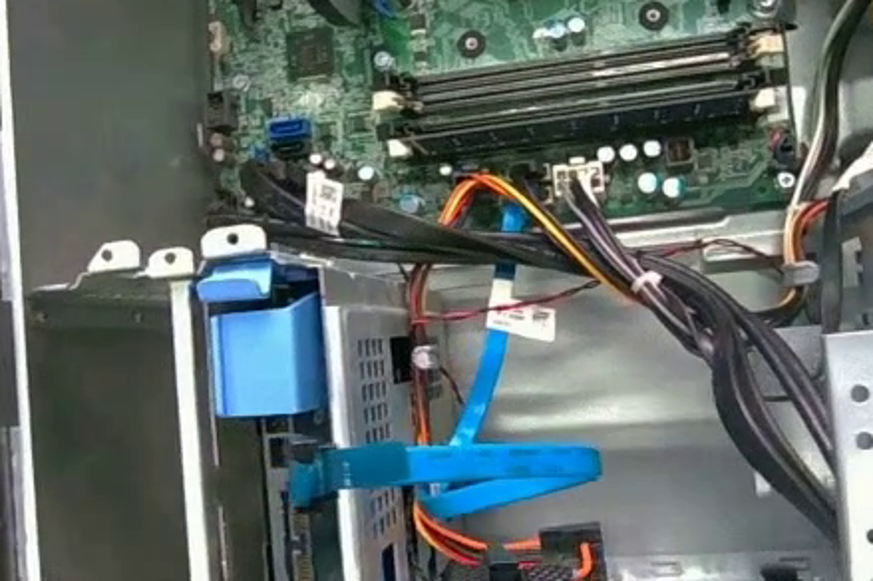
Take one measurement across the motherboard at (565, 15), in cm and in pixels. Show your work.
Real size ~ 24.5 cm
Edges: (211, 15), (784, 15)
Size in the image = 784 - 211 = 573 px
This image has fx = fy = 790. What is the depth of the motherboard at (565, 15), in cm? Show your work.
Distance from the camera = focal length * real size / size in the image = 790 * 24.5 / 573 = 33.8 cm
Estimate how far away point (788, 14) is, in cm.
31.2
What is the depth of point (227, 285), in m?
0.19
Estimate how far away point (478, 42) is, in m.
0.33
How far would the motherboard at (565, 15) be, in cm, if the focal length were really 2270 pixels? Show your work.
Distance from the camera = focal length * real size / size in the image = 2270 * 24.5 / 573 = 97.1 cm
